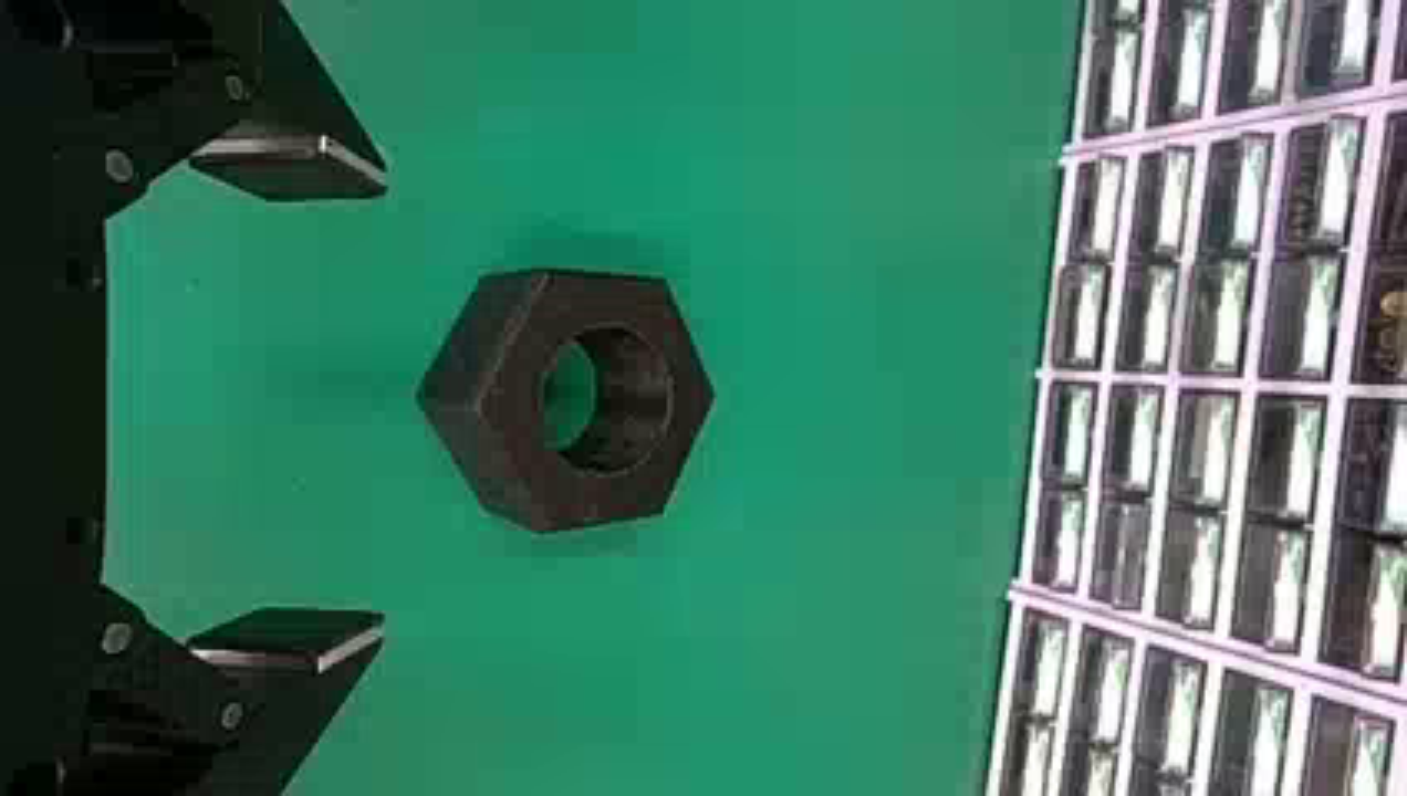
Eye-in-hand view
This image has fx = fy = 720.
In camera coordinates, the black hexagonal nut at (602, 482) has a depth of 24 cm.
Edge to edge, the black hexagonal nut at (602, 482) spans 10 cm.
